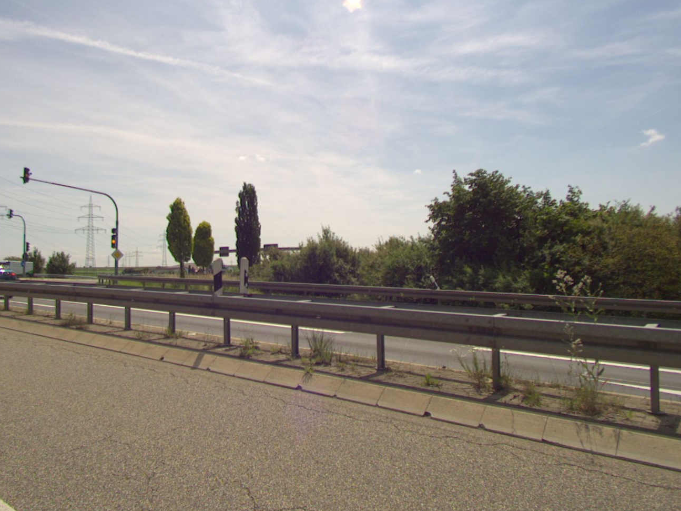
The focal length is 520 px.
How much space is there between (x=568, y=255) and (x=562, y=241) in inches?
54.7

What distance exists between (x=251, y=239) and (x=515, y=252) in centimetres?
3966

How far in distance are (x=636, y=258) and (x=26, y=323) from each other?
18.3m

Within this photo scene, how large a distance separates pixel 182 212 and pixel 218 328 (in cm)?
2474

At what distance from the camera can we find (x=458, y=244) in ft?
73.7

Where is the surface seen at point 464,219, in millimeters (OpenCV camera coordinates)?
(4939, -1433, 22088)

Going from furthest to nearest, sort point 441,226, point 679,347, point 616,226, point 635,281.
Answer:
point 441,226
point 616,226
point 635,281
point 679,347

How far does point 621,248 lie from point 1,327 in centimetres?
1839

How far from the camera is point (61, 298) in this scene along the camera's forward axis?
32.6ft

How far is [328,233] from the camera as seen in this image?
37014 mm

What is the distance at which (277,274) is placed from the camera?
31.5 m

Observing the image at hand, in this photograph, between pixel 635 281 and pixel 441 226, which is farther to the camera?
pixel 441 226

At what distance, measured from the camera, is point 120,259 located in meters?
32.5

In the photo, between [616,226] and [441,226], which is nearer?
[616,226]

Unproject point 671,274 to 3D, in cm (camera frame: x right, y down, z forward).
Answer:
(956, 53, 1682)

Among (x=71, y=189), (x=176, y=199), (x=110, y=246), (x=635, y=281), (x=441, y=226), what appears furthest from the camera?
(x=176, y=199)

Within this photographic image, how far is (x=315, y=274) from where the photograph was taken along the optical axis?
1236 inches

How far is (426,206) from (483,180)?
2.48 m

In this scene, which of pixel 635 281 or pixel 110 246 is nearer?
pixel 635 281

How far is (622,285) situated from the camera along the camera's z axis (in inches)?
703

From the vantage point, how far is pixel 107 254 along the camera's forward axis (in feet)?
106

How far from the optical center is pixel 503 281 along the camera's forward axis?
62.5ft

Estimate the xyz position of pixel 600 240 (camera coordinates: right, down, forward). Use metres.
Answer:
(9.05, -0.52, 19.87)
